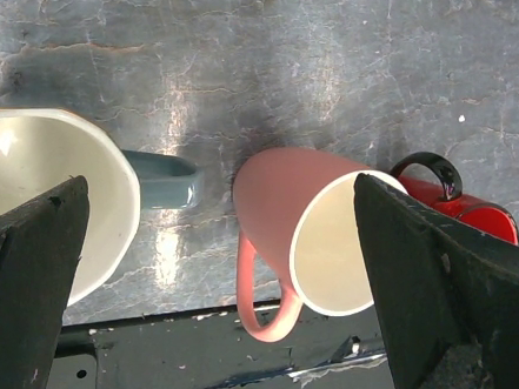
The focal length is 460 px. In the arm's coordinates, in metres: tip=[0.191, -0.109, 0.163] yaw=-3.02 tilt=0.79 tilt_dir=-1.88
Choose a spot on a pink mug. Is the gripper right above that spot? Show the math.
Pink mug: at (313, 234)
Where the gripper would land: (128, 124)
Gap right in the picture ≈ 0.101 m
Gap up in the picture ≈ -0.069 m
Picture right, in the arm's axes = (cos(yaw), sin(yaw)) = (cos(-3.02), sin(-3.02)) = (-0.993, -0.121)
Picture up, in the arm's axes = (-sin(yaw), cos(yaw)) = (0.121, -0.993)
Move = gap right × picture right + gap up × picture up = 0.101 × (-0.993, -0.121) + (-0.069) × (0.121, -0.993) = (-0.109, 0.056) m
Target = tip + move = (0.191, -0.109) + (-0.109, 0.056) = (0.082, -0.053) m
Length of the move = √((-0.109)² + 0.056²) = 0.123 m
Lined up (within 0.02 m)? 0.123 ≥ 0.02, so no
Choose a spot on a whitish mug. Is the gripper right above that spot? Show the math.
Whitish mug: at (19, 187)
Where the gripper would land: (128, 124)
Gap right in the picture ≈ -0.067 m
Gap up in the picture ≈ -0.033 m
Picture right, in the arm's axes = (cos(yaw), sin(yaw)) = (cos(-3.02), sin(-3.02)) = (-0.993, -0.121)
Picture up, in the arm's axes = (-sin(yaw), cos(yaw)) = (0.121, -0.993)
Move = gap right × picture right + gap up × picture up = -0.067 × (-0.993, -0.121) + (-0.033) × (0.121, -0.993) = (0.063, 0.041) m
Target = tip + move = (0.191, -0.109) + (0.063, 0.041) = (0.254, -0.068) m
Length of the move = √(0.063² + 0.041²) = 0.075 m
Lined up (within 0.02 m)? 0.075 ≥ 0.02, so no
